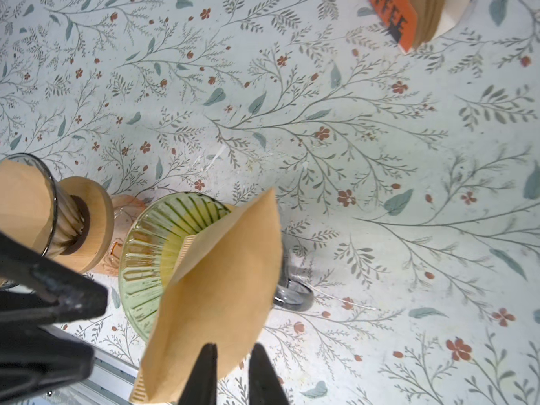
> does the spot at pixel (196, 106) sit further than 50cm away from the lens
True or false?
False
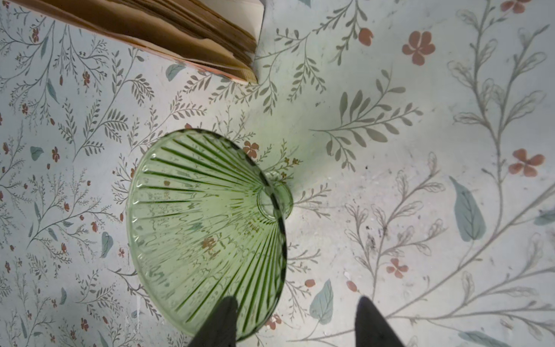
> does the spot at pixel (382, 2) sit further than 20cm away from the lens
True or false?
False
